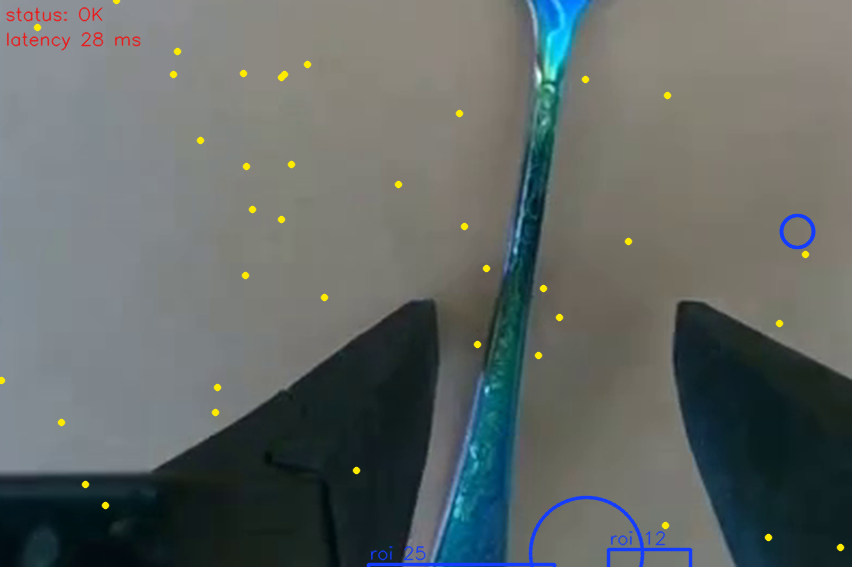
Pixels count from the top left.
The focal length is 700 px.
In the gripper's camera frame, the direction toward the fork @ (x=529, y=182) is up.
